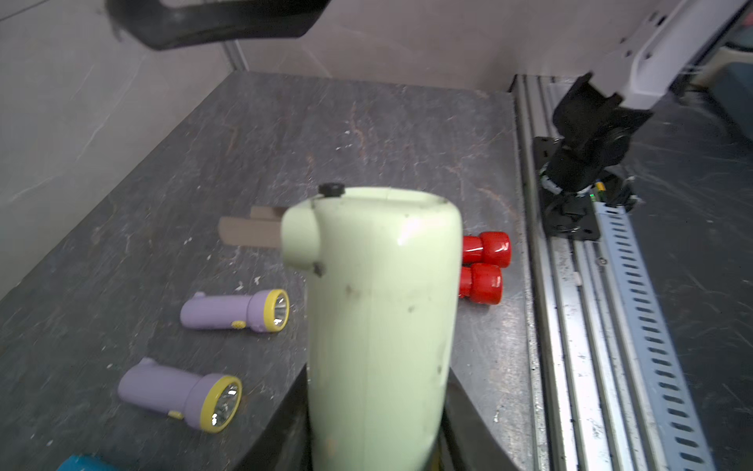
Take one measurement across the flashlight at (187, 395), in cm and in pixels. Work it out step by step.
Physical size ≈ 12.7 cm
Edge pixels: (122, 378), (237, 408)
Apparent size = √((237 − 122)² + (408 − 378)²) = 119 px
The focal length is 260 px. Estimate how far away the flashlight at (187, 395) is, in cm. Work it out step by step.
Distance = focal length × physical size / apparent size = 260 × 12.7 / 119 = 27.7 cm
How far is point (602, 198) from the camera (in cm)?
40.7
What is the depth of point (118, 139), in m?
0.491
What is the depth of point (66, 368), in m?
0.322
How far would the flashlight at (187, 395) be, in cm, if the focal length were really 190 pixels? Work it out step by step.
Distance = focal length × physical size / apparent size = 190 × 12.7 / 119 = 20.3 cm
